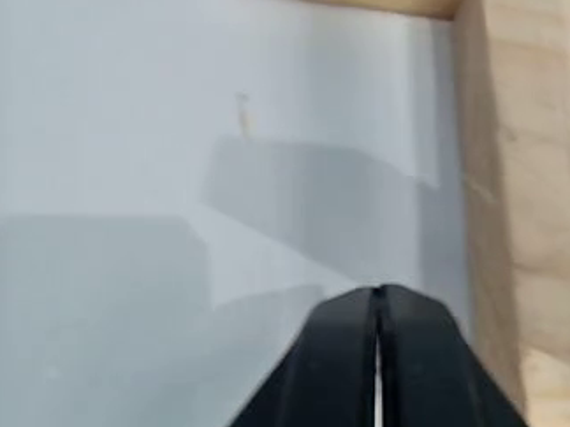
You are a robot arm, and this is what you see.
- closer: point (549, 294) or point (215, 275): Point (549, 294).
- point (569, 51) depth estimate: 13.8 centimeters.
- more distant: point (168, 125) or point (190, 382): Point (168, 125).
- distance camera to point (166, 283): 12.8 centimeters.
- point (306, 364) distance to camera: 7.1 centimeters.
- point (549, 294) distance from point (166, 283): 8.6 centimeters.
